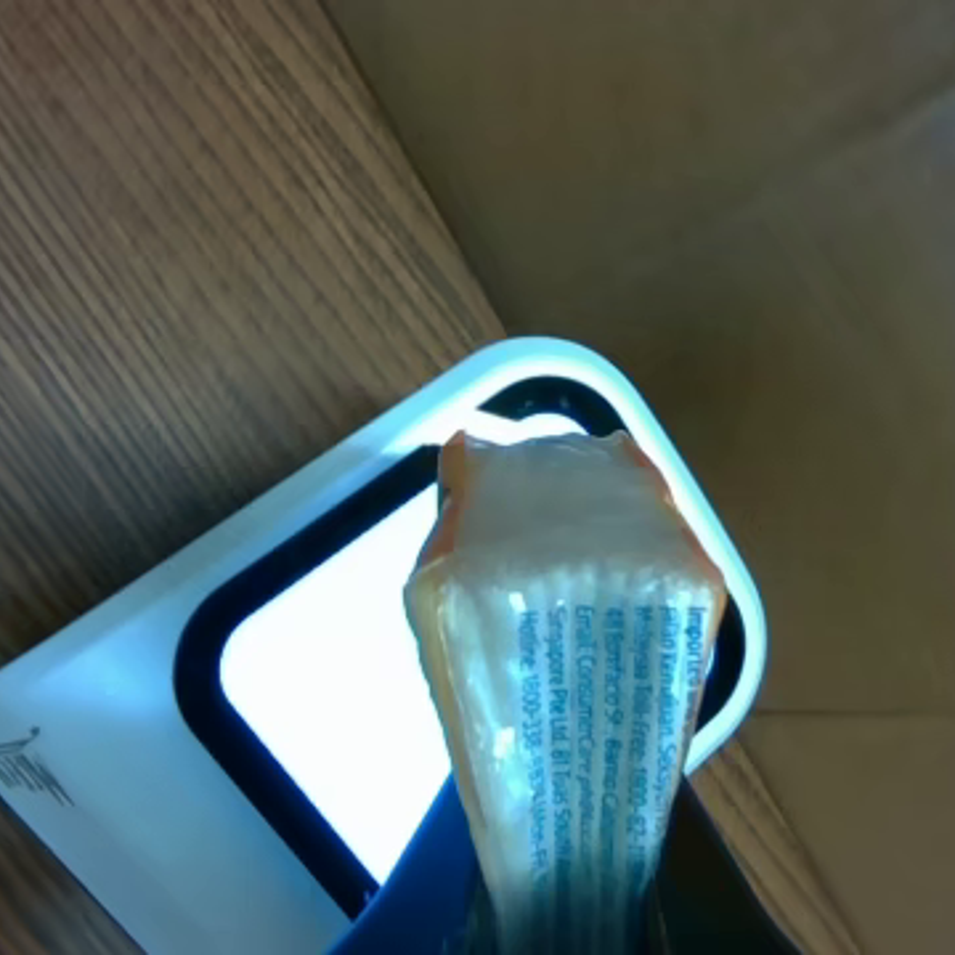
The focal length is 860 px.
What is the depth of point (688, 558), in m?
0.065
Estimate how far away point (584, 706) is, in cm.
6.4
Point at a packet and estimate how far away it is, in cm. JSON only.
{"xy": [566, 595], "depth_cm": 6.3}
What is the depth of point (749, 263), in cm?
20.3
